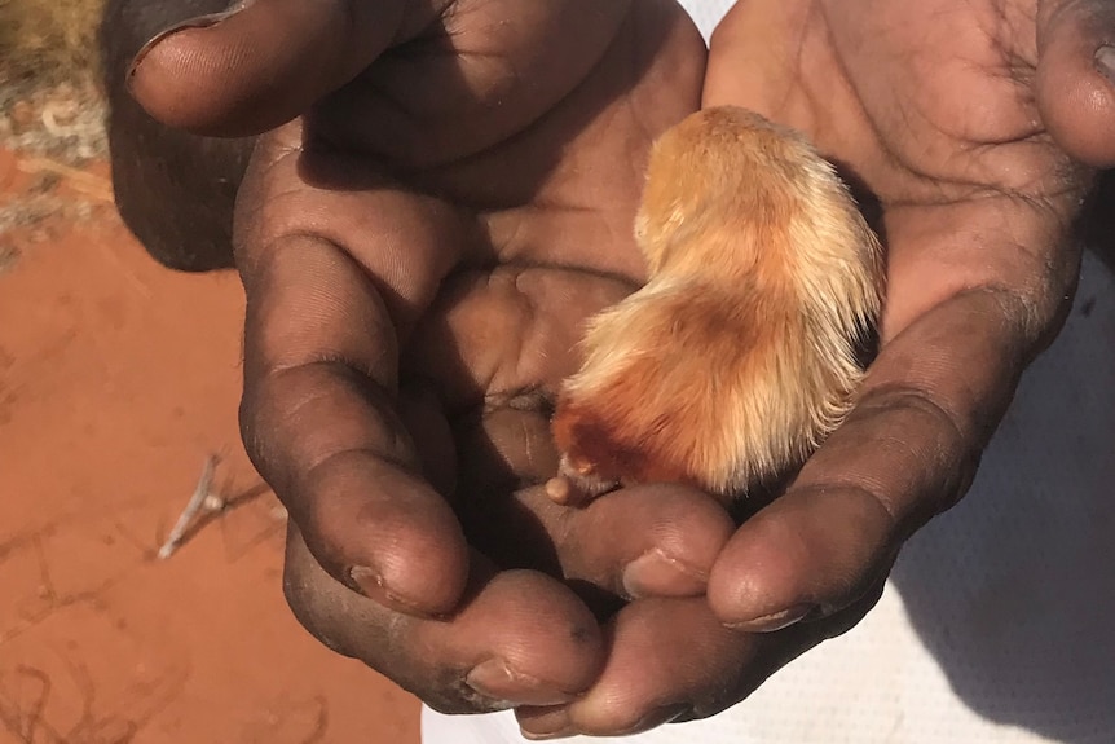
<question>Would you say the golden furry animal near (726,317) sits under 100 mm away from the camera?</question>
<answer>No.</answer>
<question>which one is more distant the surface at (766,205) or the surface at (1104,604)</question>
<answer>surface at (1104,604)</answer>
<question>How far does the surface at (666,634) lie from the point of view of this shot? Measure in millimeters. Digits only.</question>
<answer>293</answer>
